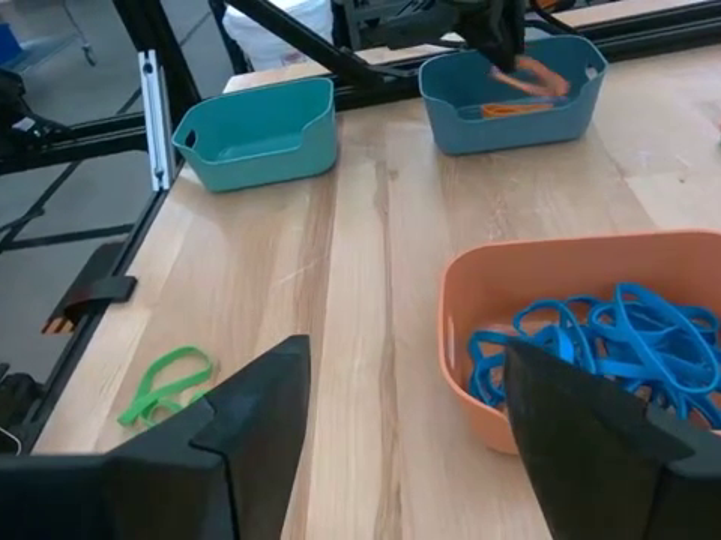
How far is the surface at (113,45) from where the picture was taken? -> 3.785 meters
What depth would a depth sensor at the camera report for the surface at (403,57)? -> 0.594 meters
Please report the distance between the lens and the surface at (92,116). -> 2.751 meters
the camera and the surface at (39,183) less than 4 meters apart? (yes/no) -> yes
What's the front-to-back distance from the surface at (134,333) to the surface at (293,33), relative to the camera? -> 0.147 meters
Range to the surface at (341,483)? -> 0.247 meters
